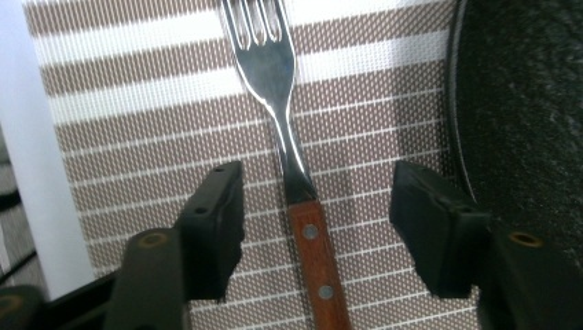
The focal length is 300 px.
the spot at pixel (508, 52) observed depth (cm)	11.0
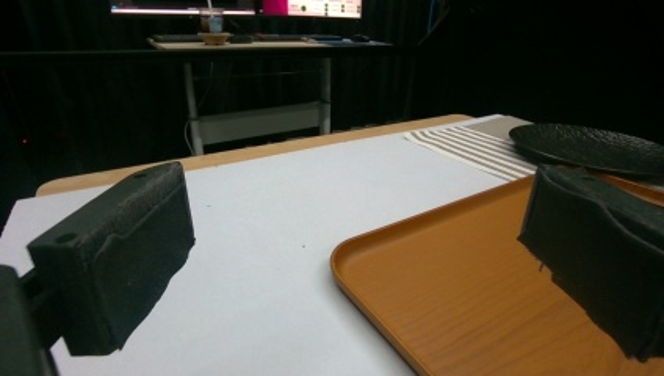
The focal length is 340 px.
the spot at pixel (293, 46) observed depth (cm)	132.8
